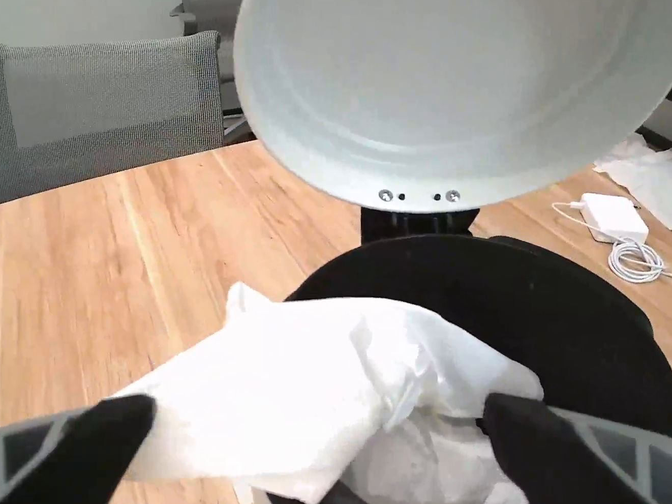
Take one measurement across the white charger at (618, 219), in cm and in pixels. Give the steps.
Real size ≈ 8.6 cm
Edge pixels: (583, 216), (644, 222)
Apparent size = √((644 − 583)² + (222 − 216)²) = 61 px
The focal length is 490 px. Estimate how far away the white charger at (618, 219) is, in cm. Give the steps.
Distance from the camera = focal length × real size ÷ apparent size = 490 × 8.6 ÷ 61 = 69.1 cm
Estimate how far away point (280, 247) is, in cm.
63.8
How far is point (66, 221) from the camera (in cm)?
67.8
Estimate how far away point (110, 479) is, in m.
0.091
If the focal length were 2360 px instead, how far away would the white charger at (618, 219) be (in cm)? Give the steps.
Distance from the camera = focal length × real size ÷ apparent size = 2360 × 8.6 ÷ 61 = 332.7 cm
